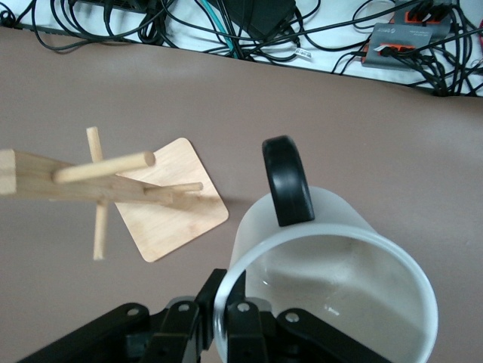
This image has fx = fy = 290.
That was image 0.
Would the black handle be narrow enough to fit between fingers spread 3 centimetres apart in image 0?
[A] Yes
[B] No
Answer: A
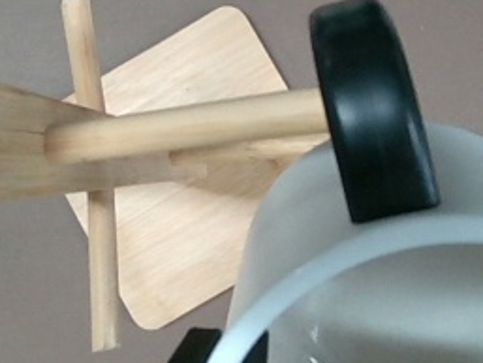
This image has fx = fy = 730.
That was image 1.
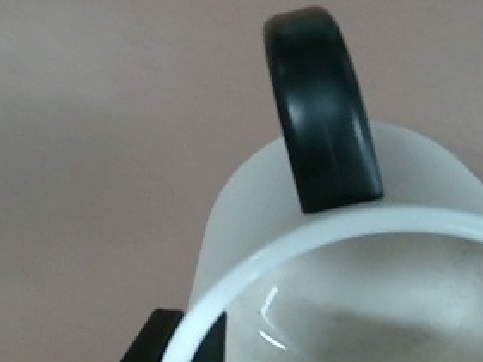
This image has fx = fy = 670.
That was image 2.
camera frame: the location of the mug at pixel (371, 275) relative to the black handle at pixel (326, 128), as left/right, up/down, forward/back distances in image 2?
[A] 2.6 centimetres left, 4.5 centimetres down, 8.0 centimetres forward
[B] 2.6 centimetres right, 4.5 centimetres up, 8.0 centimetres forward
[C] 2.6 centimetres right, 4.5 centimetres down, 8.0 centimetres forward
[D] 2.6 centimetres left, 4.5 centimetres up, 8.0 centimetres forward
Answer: C
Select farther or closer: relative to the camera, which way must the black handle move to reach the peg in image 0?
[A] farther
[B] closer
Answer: A
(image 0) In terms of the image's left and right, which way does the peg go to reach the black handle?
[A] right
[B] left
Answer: A
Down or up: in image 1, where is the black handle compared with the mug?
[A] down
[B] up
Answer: B
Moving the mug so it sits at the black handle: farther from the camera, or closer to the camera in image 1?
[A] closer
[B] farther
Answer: A
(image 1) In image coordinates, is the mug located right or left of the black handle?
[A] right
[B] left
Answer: A
